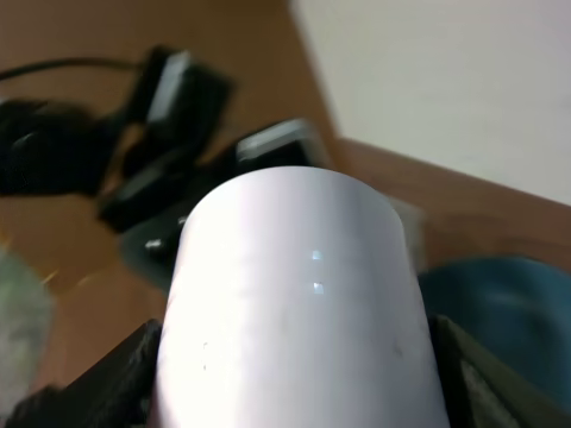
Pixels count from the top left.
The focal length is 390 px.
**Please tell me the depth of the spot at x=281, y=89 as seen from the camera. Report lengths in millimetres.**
932 mm

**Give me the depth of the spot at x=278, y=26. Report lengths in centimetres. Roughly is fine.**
88 cm

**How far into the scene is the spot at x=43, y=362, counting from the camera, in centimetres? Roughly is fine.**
69 cm

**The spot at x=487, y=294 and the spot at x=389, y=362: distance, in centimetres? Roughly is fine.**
40 cm

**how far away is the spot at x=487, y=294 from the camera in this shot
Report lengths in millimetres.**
412 mm

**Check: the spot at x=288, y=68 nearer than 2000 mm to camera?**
Yes

